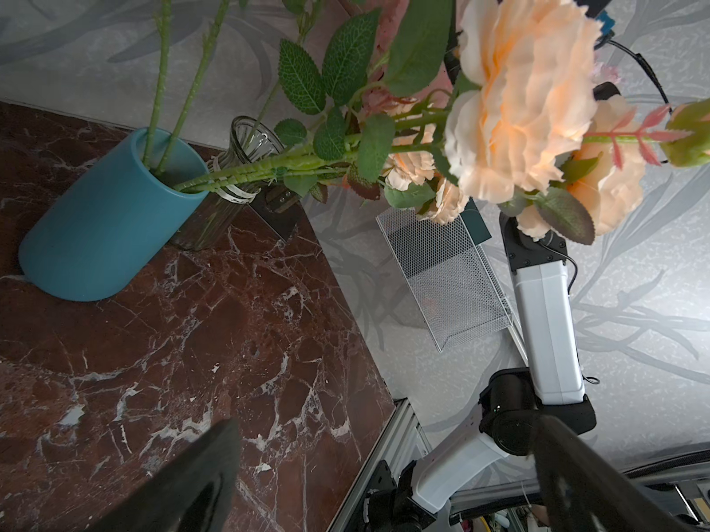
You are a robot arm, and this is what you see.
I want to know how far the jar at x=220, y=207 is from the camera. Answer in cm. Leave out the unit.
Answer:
43.6
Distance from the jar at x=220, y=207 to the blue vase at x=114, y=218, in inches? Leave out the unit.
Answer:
6.5
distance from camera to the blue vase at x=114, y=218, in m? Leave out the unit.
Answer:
0.275
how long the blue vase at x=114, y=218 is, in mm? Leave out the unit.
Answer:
221
